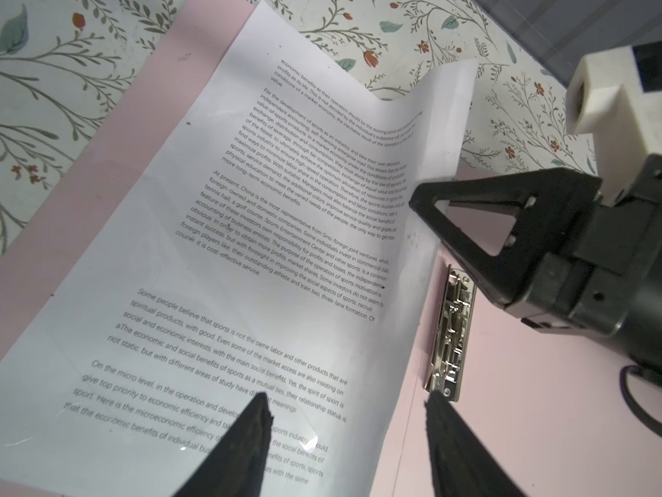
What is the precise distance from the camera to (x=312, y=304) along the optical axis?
197mm

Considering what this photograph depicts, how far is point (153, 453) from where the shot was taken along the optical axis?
153 millimetres

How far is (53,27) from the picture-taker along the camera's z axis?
179 millimetres

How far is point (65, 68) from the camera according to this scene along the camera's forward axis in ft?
0.58

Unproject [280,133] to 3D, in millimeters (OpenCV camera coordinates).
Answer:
(-38, -81, 215)

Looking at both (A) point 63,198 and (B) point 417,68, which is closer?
(A) point 63,198

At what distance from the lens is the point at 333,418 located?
0.19 metres

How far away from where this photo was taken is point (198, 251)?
0.18m

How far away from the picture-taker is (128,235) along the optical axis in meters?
0.17

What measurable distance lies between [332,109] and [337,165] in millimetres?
48

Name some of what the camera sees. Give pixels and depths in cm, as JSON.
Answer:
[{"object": "clip", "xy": [450, 336], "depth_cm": 22.0}, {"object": "printed sheet", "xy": [250, 258], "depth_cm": 19.0}]

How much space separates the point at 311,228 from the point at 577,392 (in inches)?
12.17

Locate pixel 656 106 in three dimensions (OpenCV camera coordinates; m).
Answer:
(0.155, -0.063, 0.123)

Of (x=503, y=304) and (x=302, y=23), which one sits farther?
(x=302, y=23)

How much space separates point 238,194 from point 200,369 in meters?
0.10

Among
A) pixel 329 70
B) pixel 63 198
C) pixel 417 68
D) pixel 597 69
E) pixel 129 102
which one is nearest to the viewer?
pixel 597 69

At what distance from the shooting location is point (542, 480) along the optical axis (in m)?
0.23

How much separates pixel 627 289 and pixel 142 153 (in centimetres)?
24.7
